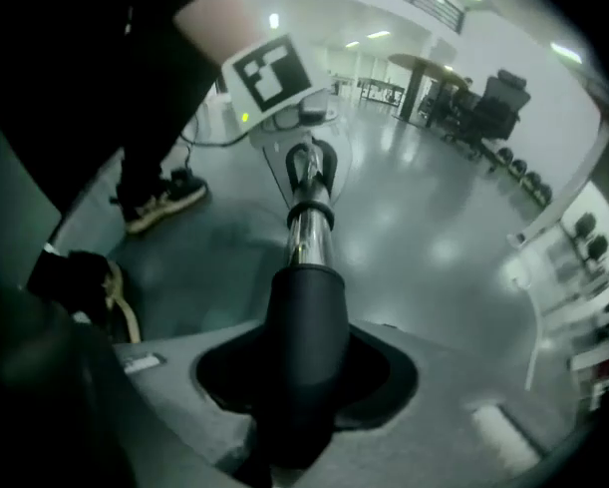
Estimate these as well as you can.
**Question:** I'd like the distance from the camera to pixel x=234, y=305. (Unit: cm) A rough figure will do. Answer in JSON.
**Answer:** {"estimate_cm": 26}

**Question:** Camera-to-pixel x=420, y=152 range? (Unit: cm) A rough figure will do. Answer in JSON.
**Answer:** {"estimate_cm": 67}

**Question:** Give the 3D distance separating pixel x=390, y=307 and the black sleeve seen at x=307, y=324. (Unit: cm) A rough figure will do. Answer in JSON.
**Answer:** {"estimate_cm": 25}

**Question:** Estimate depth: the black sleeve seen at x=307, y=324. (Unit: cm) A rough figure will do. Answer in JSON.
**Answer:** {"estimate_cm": 7}

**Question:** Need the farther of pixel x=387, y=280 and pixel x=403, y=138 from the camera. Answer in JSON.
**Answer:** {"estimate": "pixel x=403, y=138"}

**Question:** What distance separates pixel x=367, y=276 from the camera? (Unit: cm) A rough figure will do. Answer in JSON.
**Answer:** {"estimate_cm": 28}

